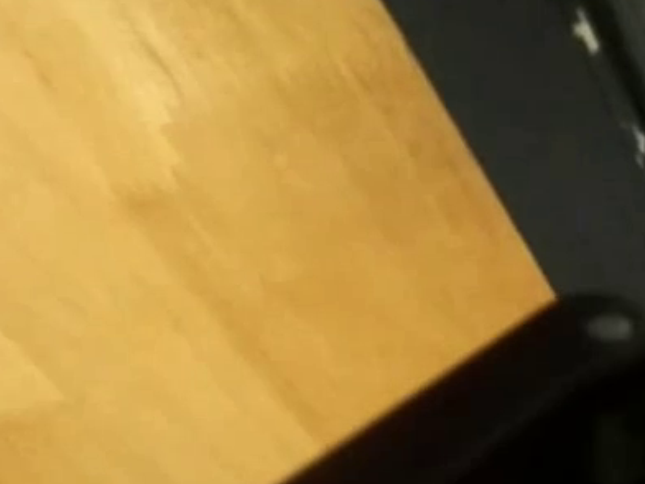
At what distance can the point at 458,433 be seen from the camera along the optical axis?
10.5 centimetres

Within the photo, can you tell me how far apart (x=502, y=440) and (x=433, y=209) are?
0.524ft

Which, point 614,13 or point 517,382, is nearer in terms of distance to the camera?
point 517,382

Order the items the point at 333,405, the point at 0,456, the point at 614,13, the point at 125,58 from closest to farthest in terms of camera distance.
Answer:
the point at 614,13 → the point at 125,58 → the point at 333,405 → the point at 0,456

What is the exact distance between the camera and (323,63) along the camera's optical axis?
9.49 inches

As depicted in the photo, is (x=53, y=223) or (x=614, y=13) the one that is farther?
(x=53, y=223)

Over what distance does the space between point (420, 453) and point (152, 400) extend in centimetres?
23.9

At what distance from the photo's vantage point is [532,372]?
4.44 inches

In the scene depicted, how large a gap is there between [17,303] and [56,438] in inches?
2.15

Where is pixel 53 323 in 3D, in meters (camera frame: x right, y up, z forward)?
(-0.063, -0.019, 0.322)

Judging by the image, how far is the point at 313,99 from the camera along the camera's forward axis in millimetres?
249

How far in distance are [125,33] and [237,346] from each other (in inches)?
3.63

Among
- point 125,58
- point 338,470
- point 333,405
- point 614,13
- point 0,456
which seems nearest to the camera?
point 338,470

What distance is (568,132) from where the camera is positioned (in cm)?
15.9

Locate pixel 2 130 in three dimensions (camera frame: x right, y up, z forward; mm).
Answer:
(-66, 24, 278)

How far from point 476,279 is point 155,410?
0.105m

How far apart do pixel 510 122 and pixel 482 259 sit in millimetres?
109

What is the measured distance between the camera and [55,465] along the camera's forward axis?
369 millimetres

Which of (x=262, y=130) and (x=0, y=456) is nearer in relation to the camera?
(x=262, y=130)

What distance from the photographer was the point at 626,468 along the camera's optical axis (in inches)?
4.71

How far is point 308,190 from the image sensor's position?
0.877 feet

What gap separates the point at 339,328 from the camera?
29.8 cm

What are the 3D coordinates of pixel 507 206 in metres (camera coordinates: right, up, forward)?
(0.026, 0.005, 0.173)
